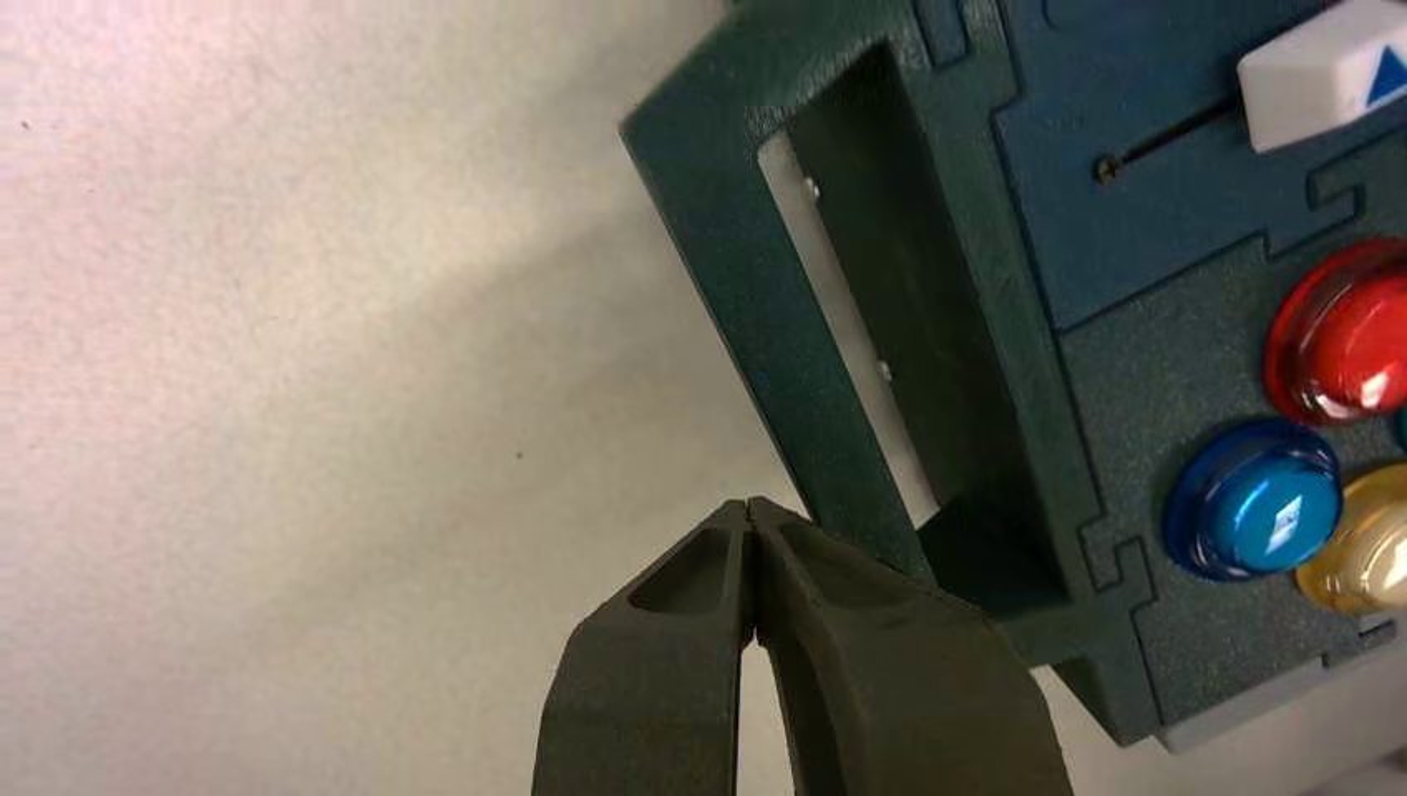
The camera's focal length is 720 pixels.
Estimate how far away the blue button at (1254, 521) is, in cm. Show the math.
True span ≈ 3.0 cm
Edge pixels: (1236, 426), (1265, 573)
Span in pixels = √((1265 − 1236)² + (573 − 426)²) = 150 px
Distance from the camera = focal length × true span / span in pixels = 720 × 3.0 / 150 = 14.4 cm
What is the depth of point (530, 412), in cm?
20.2
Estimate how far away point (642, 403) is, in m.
0.207
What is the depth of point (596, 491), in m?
0.214
